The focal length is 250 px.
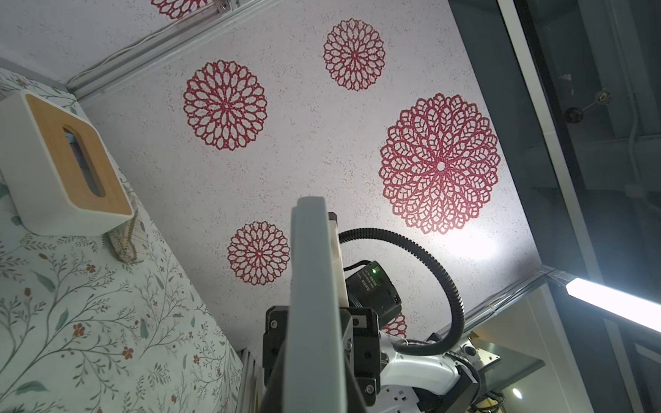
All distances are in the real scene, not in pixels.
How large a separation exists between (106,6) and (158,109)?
209 mm

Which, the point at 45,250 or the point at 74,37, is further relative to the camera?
the point at 74,37

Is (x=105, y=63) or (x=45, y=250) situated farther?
(x=105, y=63)

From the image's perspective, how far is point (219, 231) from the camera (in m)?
0.671

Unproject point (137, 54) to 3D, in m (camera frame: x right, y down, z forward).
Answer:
(-0.451, -0.333, 0.563)

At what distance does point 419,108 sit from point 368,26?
247 millimetres

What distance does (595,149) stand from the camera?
1871mm

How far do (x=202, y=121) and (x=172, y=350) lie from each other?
0.493 metres

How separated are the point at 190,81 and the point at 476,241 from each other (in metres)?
0.932

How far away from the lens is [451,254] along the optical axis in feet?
2.723

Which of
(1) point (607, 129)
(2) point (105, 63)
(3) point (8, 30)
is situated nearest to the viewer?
(3) point (8, 30)

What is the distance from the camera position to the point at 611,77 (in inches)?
71.63

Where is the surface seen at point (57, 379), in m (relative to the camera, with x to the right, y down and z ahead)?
(-0.290, 0.172, 0.246)

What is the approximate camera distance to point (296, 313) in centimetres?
6.8

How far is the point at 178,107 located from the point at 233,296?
0.489 meters

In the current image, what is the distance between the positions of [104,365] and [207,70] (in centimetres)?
60.4

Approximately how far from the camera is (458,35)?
2.454 ft

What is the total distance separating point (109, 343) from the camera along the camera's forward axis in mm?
322

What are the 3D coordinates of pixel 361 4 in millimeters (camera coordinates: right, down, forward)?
(78, -497, 680)

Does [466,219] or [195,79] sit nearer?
[195,79]

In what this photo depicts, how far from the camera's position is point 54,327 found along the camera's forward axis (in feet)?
0.874

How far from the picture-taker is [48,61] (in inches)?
18.21

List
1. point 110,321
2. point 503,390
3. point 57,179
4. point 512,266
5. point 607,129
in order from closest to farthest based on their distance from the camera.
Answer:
point 57,179, point 110,321, point 503,390, point 512,266, point 607,129
